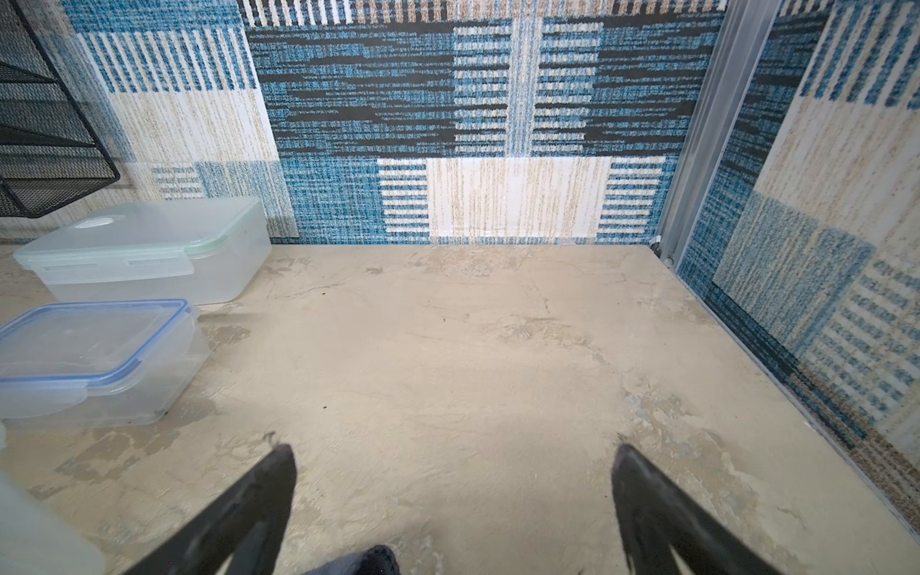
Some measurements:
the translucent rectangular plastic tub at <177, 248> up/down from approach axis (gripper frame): Down: 26 millimeters
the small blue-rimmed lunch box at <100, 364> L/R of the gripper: Left
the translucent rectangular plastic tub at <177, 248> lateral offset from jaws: Left: 279 millimeters
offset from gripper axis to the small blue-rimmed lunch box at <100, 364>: Left: 243 millimeters, down: 56 millimeters
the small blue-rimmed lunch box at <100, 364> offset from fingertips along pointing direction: 109 millimeters
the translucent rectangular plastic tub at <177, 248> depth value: 321 millimeters
